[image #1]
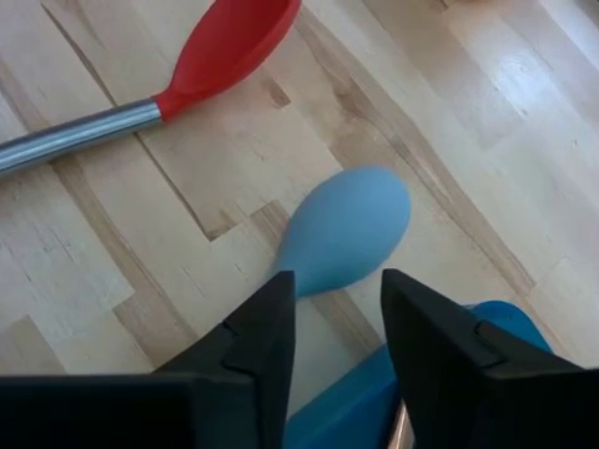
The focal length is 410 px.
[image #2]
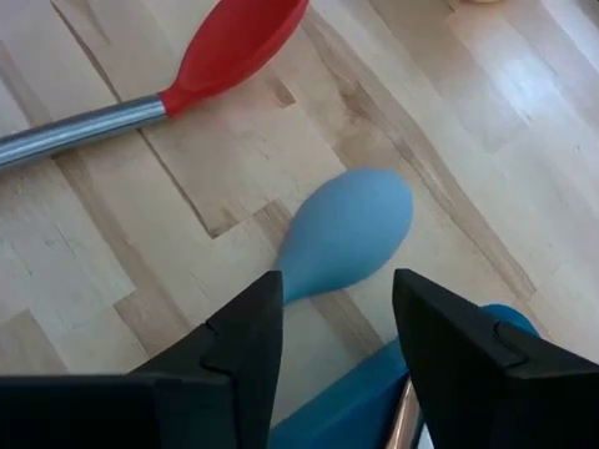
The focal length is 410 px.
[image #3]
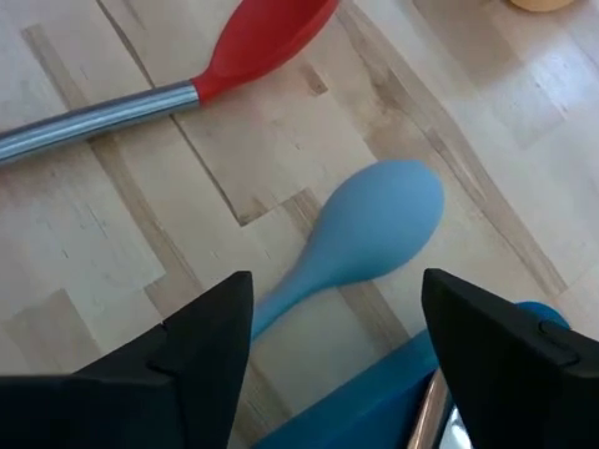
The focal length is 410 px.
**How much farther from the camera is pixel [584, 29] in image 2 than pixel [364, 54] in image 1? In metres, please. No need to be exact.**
0.04

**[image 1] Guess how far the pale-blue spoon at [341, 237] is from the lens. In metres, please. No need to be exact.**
0.22

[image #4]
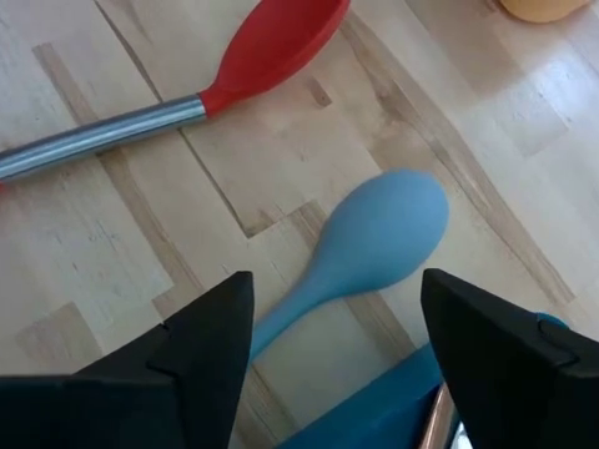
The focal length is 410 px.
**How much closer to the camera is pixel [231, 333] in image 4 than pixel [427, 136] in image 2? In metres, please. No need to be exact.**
0.18

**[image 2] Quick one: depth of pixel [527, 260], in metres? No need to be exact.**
0.25

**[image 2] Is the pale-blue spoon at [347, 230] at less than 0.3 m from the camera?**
Yes

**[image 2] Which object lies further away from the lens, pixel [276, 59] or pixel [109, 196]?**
pixel [276, 59]

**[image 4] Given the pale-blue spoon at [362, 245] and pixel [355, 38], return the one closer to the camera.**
pale-blue spoon at [362, 245]

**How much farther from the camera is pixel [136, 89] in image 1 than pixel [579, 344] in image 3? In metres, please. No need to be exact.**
0.16

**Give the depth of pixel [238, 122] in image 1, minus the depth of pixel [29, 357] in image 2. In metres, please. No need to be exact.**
0.05

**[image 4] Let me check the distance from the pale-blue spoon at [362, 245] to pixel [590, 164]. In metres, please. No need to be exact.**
0.17

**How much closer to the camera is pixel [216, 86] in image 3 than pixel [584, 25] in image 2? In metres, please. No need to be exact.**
0.09

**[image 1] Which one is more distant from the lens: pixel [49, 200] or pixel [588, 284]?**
pixel [588, 284]

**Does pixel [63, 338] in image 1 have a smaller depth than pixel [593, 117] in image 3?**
Yes

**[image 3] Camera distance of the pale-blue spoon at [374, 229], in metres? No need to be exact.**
0.22

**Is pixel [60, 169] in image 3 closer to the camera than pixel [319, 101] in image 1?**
Yes

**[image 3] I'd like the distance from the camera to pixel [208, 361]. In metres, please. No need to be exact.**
0.07

